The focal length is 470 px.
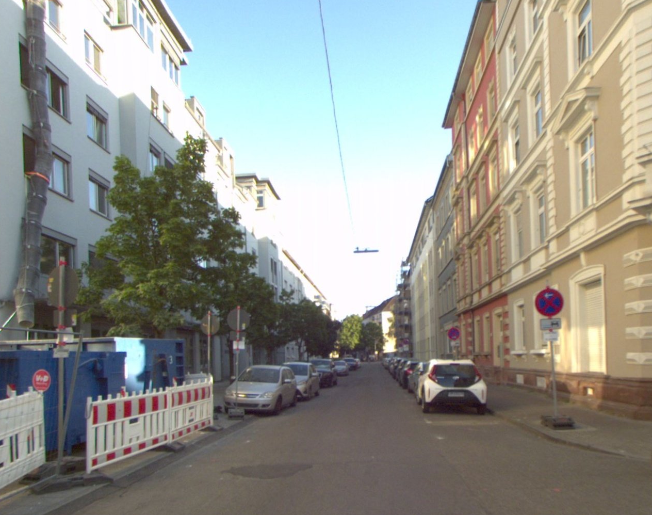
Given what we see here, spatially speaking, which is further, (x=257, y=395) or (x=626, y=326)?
(x=257, y=395)

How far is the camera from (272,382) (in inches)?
557

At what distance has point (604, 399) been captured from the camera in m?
10.5

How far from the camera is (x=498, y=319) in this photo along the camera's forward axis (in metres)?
22.0

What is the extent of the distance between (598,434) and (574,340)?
15.5 feet

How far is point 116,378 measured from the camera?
8.73m

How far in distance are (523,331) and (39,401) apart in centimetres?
1691

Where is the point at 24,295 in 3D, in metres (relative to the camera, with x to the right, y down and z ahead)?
(-8.68, 1.20, 14.19)

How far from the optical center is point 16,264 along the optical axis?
1526cm

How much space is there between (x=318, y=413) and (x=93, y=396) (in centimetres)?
744

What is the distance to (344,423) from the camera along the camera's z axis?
1123 cm

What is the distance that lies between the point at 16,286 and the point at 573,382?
54.4 ft

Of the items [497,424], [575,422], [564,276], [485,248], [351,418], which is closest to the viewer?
[575,422]

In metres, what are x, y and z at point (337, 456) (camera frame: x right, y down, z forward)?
(0.20, 3.34, 7.47)

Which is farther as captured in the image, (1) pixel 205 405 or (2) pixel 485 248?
(2) pixel 485 248

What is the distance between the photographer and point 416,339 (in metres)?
65.8

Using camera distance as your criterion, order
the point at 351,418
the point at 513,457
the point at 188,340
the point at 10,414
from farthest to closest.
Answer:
the point at 188,340
the point at 351,418
the point at 513,457
the point at 10,414

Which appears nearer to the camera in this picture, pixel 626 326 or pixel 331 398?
pixel 626 326

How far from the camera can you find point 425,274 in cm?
5156

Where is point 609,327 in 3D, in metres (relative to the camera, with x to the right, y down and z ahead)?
(6.79, 1.64, 10.75)

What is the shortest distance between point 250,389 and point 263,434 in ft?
10.1

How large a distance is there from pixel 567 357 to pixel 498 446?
619 centimetres

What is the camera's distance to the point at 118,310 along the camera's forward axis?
13324 mm
